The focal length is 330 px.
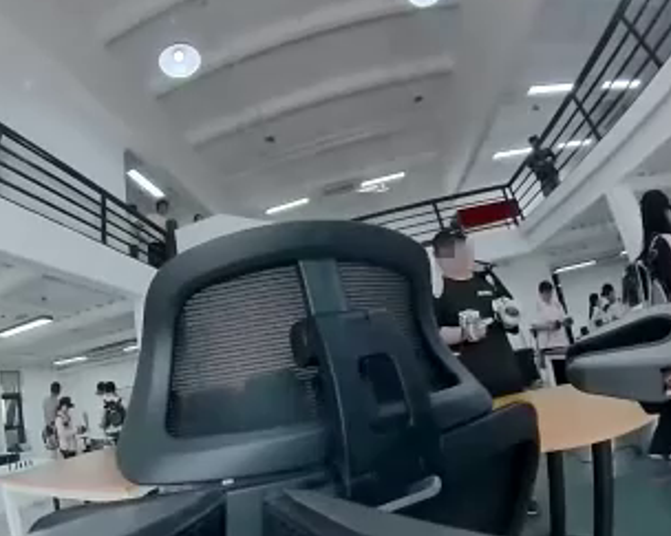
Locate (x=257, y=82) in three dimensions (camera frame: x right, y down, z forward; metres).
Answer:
(-1.206, -3.281, 5.494)

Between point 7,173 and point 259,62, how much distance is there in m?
4.372

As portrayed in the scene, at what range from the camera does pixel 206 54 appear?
181.83 inches

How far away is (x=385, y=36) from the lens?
17.527 ft

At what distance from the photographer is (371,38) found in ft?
17.463

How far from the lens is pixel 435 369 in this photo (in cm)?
32.2

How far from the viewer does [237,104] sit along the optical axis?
18.981ft

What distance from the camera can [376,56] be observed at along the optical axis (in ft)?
18.655

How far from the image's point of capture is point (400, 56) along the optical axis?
5.802m

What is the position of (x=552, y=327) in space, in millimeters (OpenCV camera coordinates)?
(2846, 664, 4139)

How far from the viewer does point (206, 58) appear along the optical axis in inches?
185.07

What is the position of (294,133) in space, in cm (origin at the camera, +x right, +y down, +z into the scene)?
(-75.9, -283.1, 689.4)

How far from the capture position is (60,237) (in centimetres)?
219.0

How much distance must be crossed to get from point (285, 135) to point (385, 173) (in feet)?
10.081
